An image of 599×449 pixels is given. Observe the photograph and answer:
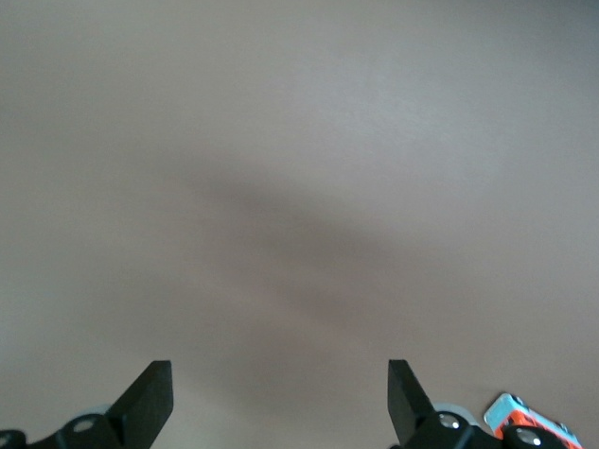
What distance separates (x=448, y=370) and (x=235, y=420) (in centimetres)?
32.8

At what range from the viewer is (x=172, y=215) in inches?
20.01

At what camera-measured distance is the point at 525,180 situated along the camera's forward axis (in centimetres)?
44.4

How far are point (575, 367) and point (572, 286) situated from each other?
4.53 inches

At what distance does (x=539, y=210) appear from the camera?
1.472ft

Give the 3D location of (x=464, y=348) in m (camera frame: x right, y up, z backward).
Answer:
(0.226, -0.170, -0.495)

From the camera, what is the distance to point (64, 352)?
0.57m

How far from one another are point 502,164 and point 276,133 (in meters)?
0.28

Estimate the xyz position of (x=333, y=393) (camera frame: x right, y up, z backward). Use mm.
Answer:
(50, -248, -532)

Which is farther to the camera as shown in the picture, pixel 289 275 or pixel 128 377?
pixel 128 377

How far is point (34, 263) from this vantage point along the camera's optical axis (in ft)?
1.80

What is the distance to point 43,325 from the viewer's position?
1.863 feet

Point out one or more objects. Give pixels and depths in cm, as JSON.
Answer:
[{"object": "table", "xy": [280, 394], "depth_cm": 54.2}]

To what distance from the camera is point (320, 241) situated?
1.609 feet

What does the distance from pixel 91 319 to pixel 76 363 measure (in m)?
0.08

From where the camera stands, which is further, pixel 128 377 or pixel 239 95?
pixel 128 377

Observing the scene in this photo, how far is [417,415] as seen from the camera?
11.2cm

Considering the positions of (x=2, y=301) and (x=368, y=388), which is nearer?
(x=368, y=388)
